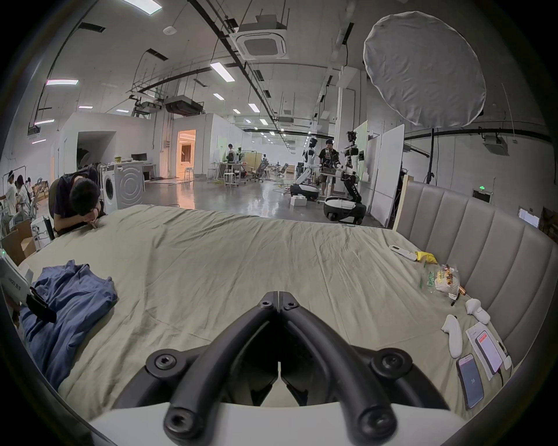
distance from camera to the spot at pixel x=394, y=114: 4.81 m
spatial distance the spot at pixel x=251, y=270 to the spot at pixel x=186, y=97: 7.38 m
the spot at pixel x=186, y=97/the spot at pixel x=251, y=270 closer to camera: the spot at pixel x=251, y=270
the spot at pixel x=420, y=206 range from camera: 0.70 m
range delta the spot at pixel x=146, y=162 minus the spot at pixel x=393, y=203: 3.26 m
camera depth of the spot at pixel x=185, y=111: 5.14 m
